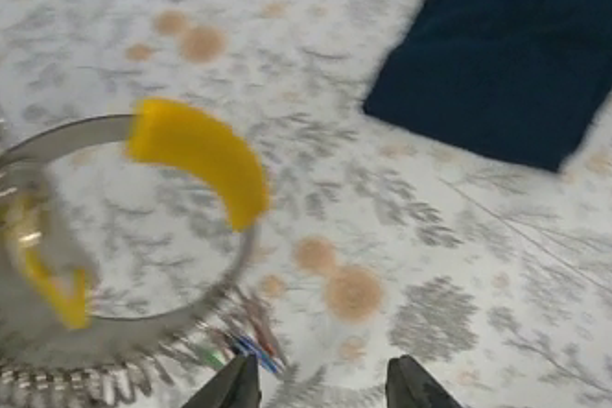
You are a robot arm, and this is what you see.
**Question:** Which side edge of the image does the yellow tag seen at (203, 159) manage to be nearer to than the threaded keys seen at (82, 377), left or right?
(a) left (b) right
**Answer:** b

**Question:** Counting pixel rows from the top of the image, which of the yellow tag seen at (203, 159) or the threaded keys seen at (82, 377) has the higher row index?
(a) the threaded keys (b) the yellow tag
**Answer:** a

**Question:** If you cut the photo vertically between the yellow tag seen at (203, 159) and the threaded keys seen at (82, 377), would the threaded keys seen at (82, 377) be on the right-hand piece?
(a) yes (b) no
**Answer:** b

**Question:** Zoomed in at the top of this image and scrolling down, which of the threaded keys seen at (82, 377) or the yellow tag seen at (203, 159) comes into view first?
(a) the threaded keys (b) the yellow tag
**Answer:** b

